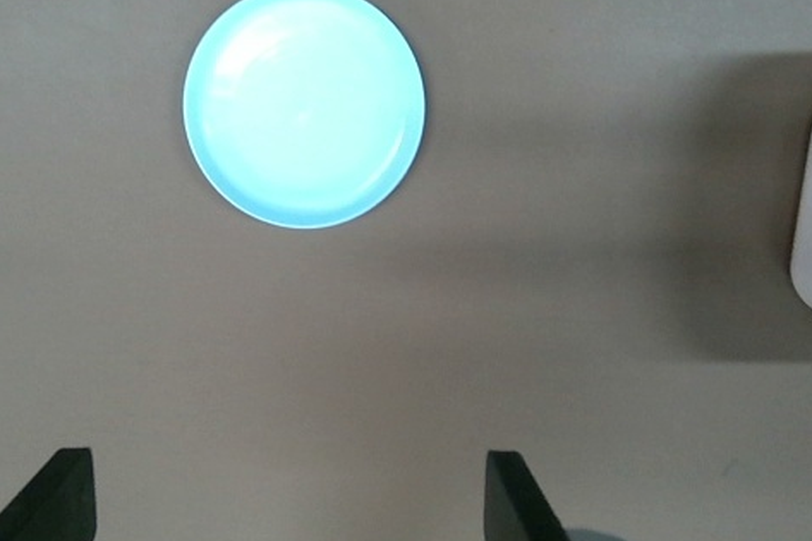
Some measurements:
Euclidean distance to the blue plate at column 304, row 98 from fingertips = 0.395 m
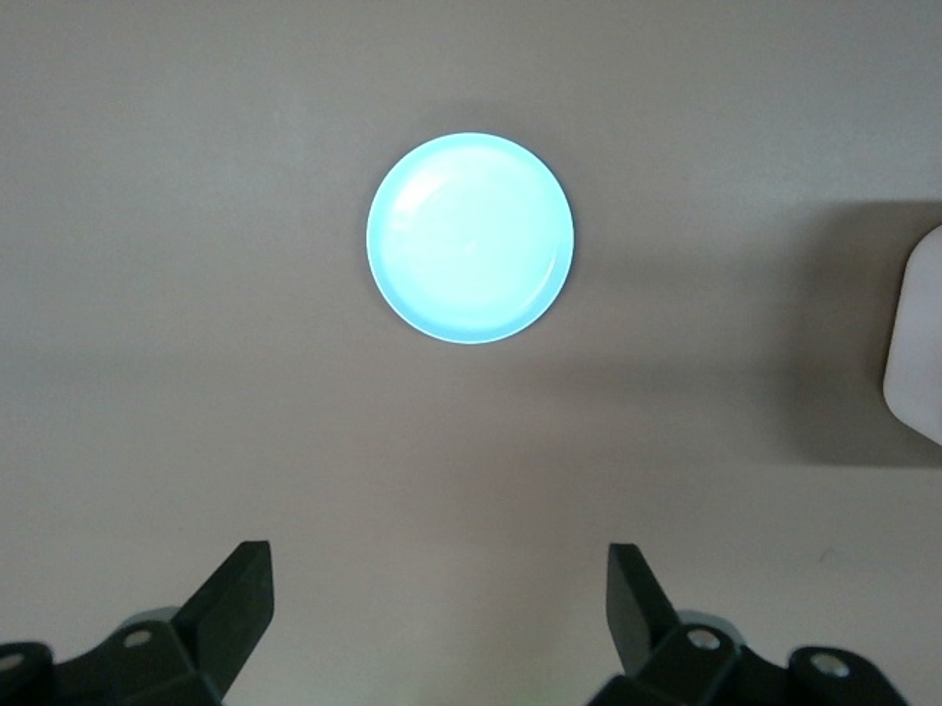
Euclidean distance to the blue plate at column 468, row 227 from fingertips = 0.398 m
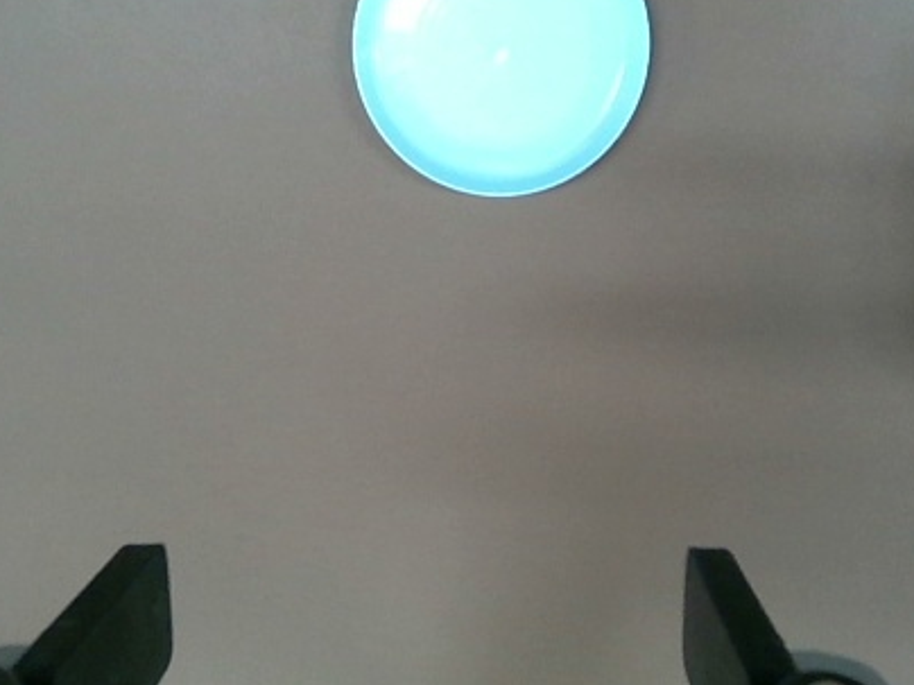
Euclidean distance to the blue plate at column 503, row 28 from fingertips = 0.445 m
